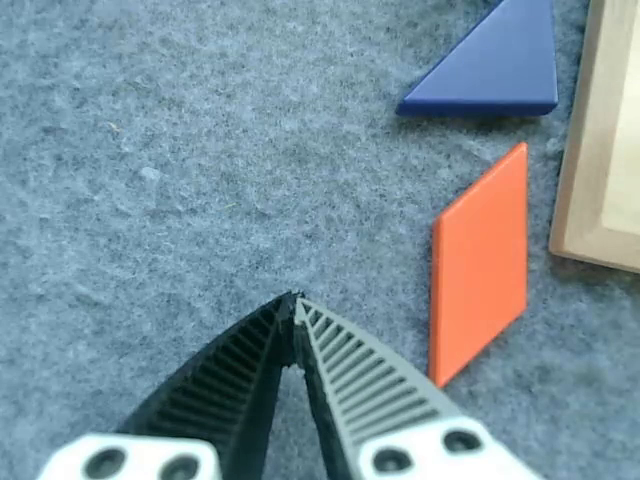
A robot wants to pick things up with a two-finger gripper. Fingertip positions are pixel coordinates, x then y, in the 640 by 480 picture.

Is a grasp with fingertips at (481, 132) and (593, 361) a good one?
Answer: No

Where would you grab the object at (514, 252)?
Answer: [[387, 154], [567, 375]]

